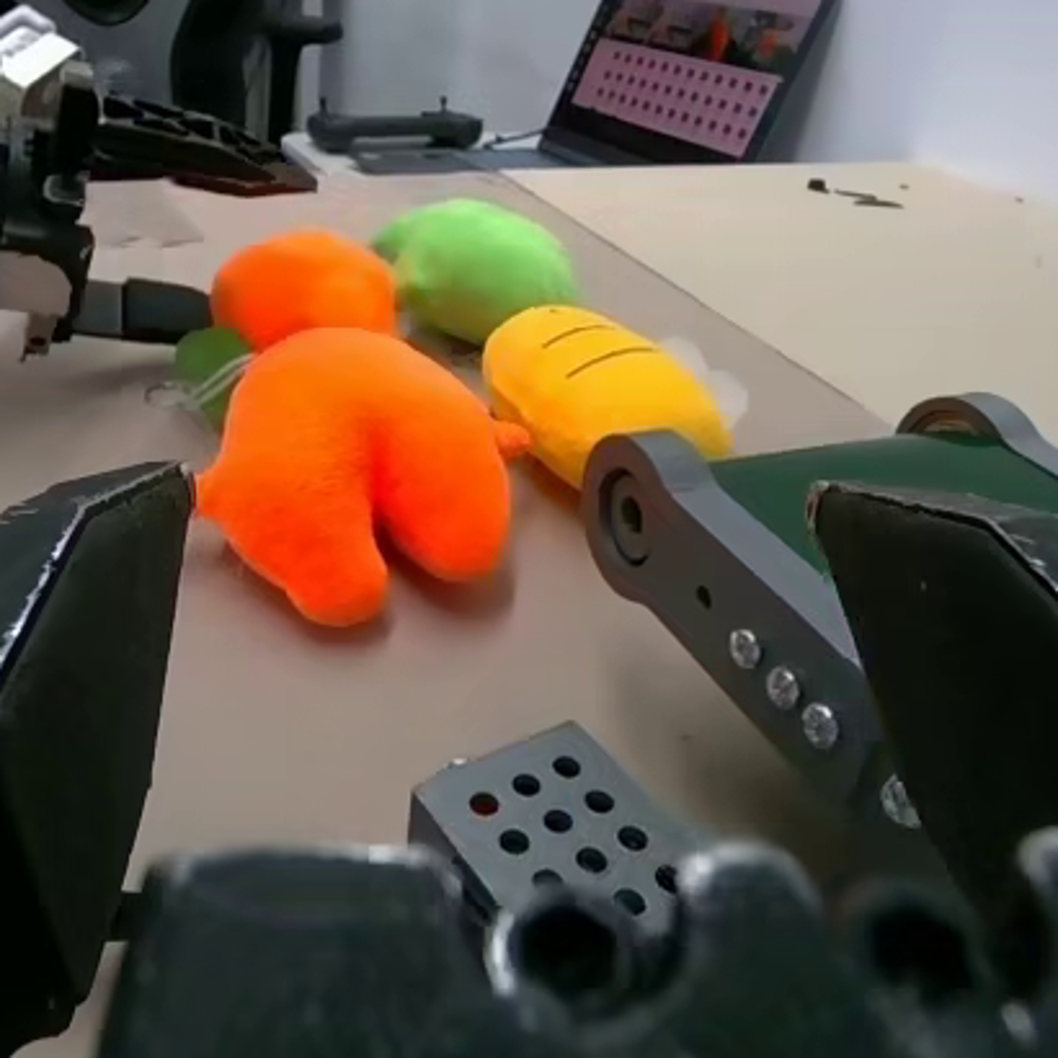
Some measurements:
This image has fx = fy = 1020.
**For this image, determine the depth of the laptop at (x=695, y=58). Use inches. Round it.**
It's about 40 inches away.

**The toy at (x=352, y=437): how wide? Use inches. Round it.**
Looks like 4 inches.

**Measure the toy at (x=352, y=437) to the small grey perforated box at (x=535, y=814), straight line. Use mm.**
Best guess: 132 millimetres.

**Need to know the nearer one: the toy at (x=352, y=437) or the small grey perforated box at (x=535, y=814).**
The small grey perforated box is the nearer one.

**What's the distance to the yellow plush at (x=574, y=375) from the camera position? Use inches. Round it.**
I'd estimate 13 inches.

